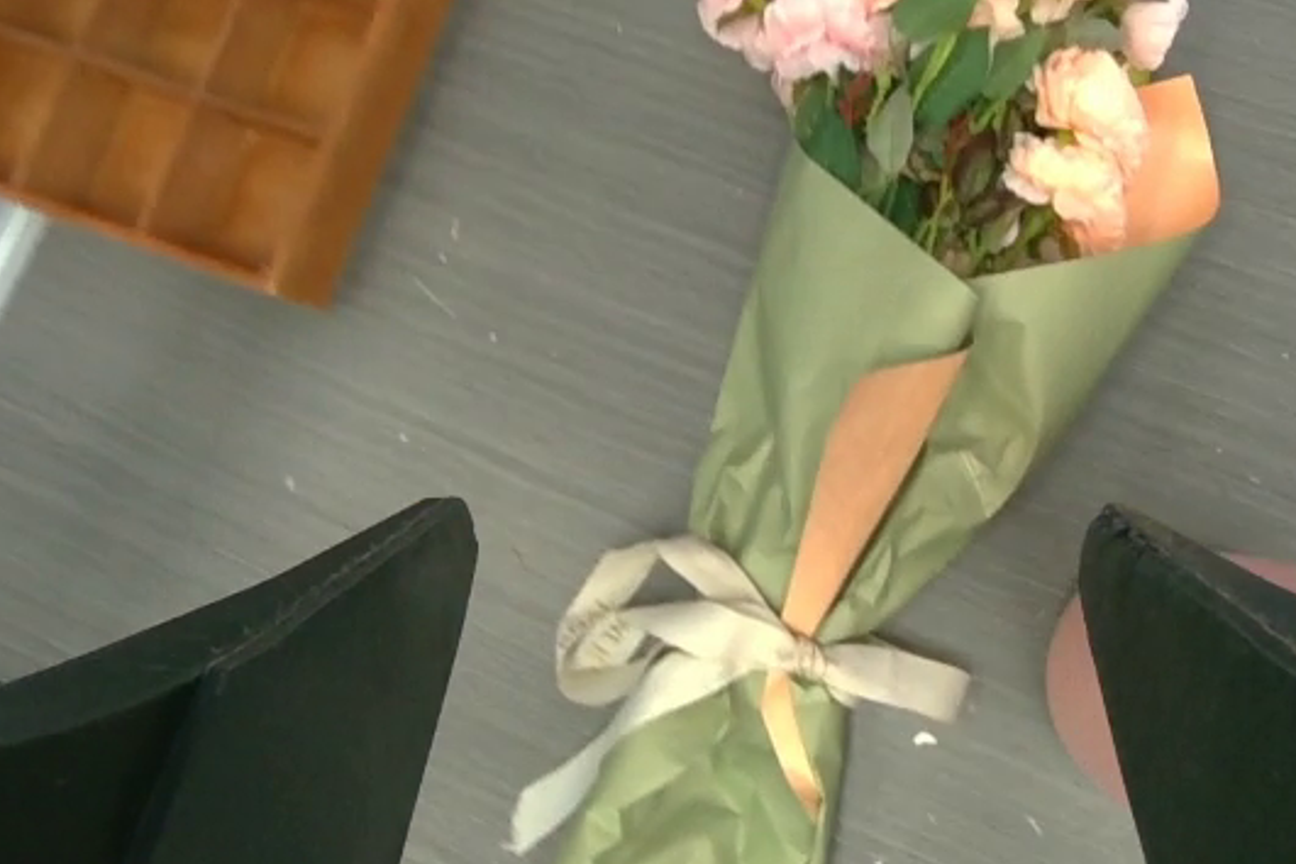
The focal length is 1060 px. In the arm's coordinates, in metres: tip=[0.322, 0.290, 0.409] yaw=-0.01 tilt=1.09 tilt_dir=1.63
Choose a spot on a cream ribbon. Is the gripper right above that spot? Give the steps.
Cream ribbon: at (652, 657)
Spot straight below the gripper: (894, 596)
Gap right in the picture ≈ -0.112 m
Gap up in the picture ≈ -0.027 m
Picture right, in the arm's axes = (cos(yaw), sin(yaw)) = (cos(-0.01), sin(-0.01)) = (1.000, -0.010)
Picture up, in the arm's axes = (-sin(yaw), cos(yaw)) = (0.010, 1.000)
Move = gap right × picture right + gap up × picture up = -0.112 × (1.000, -0.010) + (-0.027) × (0.010, 1.000) = (-0.112, -0.026) m
New position = tip + move = (0.322, 0.290) + (-0.112, -0.026) = (0.210, 0.264) m
Length of the move = √((-0.112)² + (-0.026)²) = 0.115 m
Lined up (within 0.02 m)? 0.115 ≥ 0.02, so no
